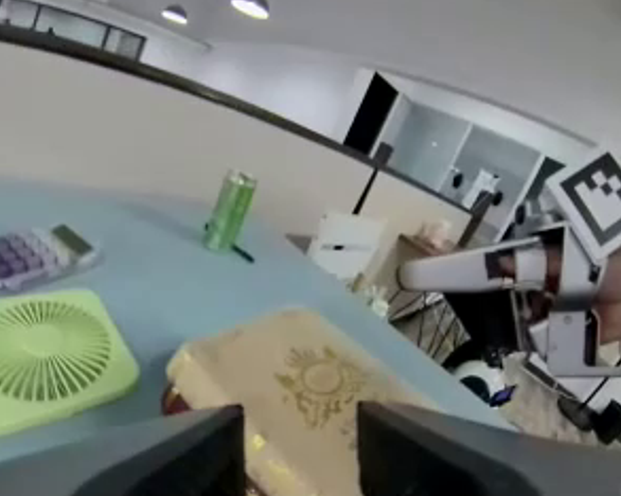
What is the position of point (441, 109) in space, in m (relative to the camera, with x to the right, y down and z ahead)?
(2.191, -2.298, 4.875)

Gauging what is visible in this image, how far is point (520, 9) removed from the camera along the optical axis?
98.10 inches

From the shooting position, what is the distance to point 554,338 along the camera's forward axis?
0.651 ft

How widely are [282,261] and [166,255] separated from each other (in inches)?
9.81

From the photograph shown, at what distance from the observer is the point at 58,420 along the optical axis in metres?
0.177

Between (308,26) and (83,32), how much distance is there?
433.8cm

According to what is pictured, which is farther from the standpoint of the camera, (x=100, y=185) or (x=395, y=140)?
(x=395, y=140)

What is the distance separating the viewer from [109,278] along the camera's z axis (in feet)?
1.176

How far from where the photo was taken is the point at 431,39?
122.64 inches

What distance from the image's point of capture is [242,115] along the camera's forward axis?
717mm

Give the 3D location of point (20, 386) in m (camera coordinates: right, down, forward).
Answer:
(-0.206, 0.100, 0.166)

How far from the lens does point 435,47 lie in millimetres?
3111

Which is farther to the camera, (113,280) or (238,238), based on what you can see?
(238,238)

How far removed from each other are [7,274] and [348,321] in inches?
19.37

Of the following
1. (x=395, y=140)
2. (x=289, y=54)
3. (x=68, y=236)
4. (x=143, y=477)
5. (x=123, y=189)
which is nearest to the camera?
(x=143, y=477)

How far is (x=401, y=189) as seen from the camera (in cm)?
143.1

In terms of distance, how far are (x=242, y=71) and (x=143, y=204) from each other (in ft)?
19.110
